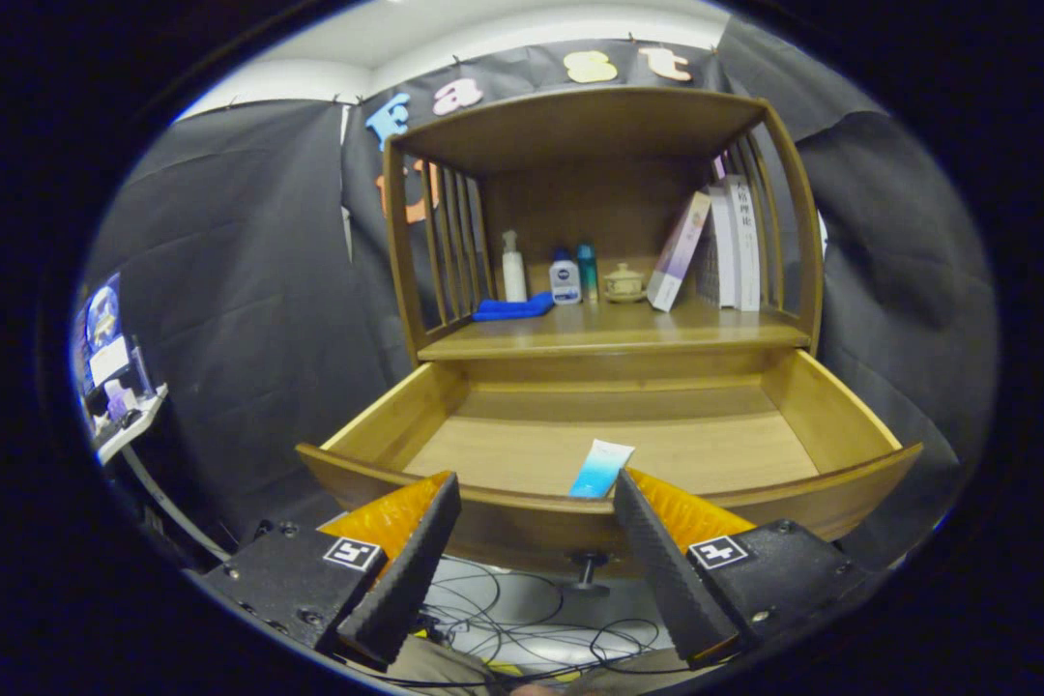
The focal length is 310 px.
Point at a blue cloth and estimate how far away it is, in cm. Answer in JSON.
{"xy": [496, 310], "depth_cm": 57.0}
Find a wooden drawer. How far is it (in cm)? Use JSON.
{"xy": [745, 423], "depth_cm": 32.1}
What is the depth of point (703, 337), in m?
0.331
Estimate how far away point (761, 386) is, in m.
0.393
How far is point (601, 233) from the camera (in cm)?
60.9
